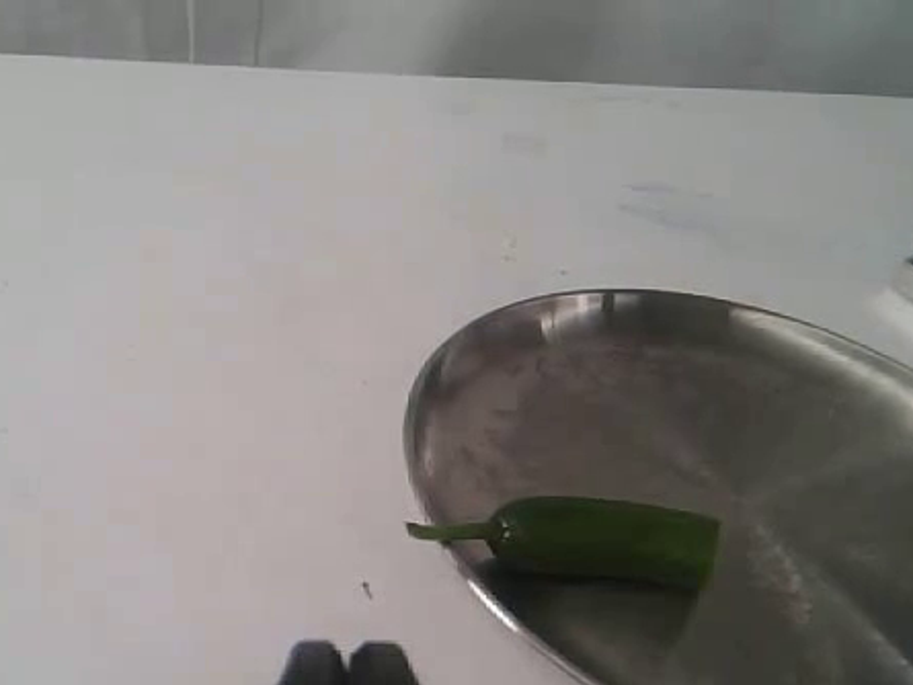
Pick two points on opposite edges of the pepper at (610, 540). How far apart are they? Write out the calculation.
Actual span ≈ 8.8 cm
Edges: (448, 525), (715, 551)
Span in pixels = sqrt((715 - 448)^2 + (551 - 525)^2) = 268 px
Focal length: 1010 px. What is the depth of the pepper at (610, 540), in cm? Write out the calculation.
Depth = focal length * actual span / span in pixels = 1010 * 8.8 / 268 = 33.2 cm
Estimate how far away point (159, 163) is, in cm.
56.4
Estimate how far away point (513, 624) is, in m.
0.31
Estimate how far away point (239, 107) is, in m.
0.65
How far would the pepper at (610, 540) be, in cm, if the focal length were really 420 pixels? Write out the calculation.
Depth = focal length * actual span / span in pixels = 420 * 8.8 / 268 = 13.8 cm
